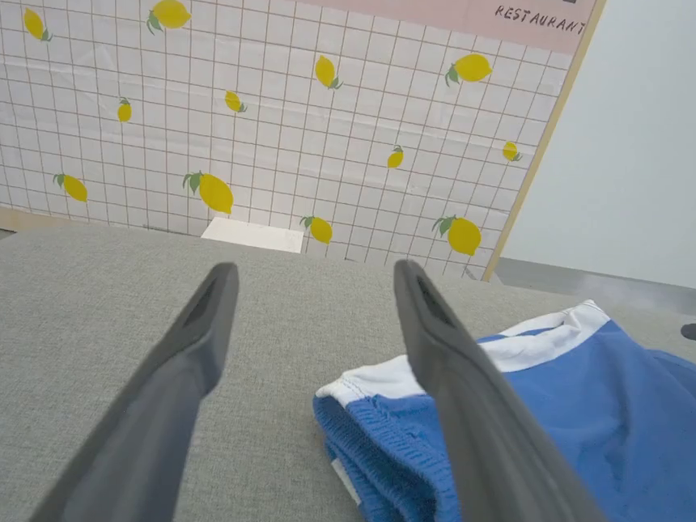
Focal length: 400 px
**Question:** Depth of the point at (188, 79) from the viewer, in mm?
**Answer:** 749 mm

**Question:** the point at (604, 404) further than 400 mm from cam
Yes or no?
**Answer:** No

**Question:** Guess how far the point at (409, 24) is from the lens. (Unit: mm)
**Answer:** 729 mm

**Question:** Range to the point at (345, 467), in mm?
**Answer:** 205 mm

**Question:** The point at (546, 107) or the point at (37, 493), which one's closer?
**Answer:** The point at (37, 493)

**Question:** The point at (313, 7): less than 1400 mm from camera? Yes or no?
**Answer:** Yes

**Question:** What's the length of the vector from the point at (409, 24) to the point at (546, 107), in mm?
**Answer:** 322 mm

